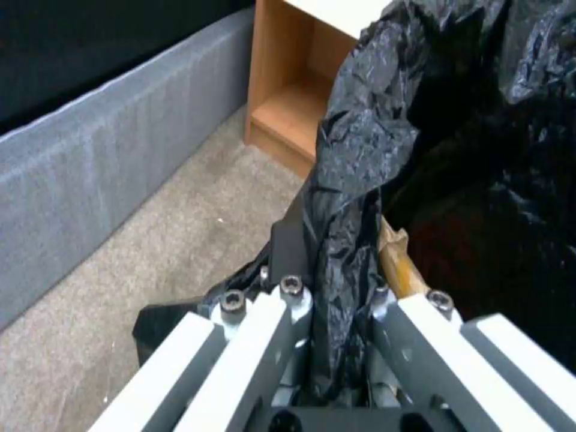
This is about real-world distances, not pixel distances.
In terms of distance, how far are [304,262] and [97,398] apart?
41.3 centimetres

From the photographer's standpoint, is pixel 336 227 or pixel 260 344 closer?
pixel 260 344

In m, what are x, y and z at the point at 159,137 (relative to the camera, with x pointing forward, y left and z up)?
(0.535, 0.237, 0.106)

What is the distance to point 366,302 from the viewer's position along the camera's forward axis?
0.313ft

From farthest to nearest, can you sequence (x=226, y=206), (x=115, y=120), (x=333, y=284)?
1. (x=226, y=206)
2. (x=115, y=120)
3. (x=333, y=284)

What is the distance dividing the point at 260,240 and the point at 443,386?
51.5cm

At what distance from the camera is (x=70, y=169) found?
15.65 inches

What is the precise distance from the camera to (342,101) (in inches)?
4.78

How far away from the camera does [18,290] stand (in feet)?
1.294

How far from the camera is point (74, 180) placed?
16.10 inches

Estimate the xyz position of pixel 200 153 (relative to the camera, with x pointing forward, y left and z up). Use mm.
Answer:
(661, 199, 105)

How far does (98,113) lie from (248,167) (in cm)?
31.7

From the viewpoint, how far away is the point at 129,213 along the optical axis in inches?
20.81

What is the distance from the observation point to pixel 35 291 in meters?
0.416

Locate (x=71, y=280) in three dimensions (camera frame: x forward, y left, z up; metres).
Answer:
(0.455, 0.342, -0.078)

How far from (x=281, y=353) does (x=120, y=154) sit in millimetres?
478

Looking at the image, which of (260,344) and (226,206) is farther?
(226,206)

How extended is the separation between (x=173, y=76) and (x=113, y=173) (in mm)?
162

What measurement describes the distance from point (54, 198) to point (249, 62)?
49.6 centimetres

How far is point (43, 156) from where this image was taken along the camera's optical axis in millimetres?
362

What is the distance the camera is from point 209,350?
3.07 inches

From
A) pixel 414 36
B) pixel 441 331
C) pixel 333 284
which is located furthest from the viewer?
pixel 414 36

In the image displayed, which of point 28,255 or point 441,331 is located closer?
point 441,331
